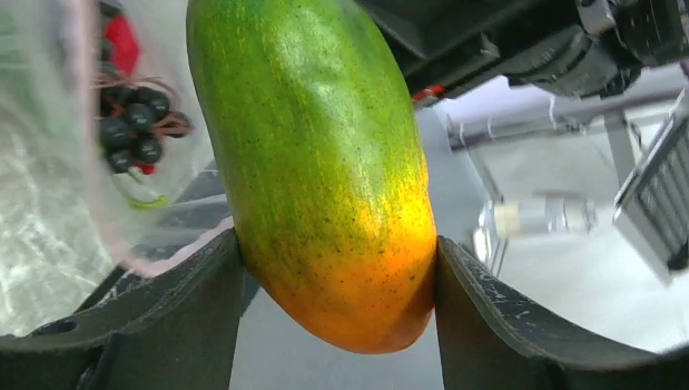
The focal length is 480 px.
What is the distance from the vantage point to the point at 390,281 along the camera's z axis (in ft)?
0.401

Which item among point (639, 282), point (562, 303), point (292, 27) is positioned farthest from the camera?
point (562, 303)

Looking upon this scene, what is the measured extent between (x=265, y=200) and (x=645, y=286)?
1.485 m

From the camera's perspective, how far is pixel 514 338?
0.072 metres

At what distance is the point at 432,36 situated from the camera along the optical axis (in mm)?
195

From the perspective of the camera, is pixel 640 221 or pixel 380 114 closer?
pixel 380 114

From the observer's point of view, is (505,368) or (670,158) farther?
(670,158)

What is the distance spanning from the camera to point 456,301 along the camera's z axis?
10.5 cm

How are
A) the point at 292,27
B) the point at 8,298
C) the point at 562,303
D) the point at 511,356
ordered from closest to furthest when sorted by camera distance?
the point at 511,356, the point at 292,27, the point at 8,298, the point at 562,303

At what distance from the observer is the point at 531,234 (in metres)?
0.885

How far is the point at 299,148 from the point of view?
0.369 ft

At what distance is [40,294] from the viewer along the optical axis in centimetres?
35.3

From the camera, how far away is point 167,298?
9.3 cm

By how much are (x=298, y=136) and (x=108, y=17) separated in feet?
1.160

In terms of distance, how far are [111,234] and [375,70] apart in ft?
1.134

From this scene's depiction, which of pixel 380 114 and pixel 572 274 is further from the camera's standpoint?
pixel 572 274

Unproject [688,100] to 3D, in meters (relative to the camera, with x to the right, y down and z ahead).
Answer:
(0.448, -0.122, 0.601)

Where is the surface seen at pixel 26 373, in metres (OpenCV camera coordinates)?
(-0.031, 0.018, 0.049)

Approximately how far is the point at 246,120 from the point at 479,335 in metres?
0.070

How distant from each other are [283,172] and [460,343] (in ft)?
0.181

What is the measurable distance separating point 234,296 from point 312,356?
0.445m

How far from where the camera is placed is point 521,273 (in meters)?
1.433

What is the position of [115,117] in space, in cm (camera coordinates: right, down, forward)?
(-13.8, -4.7, 29.3)
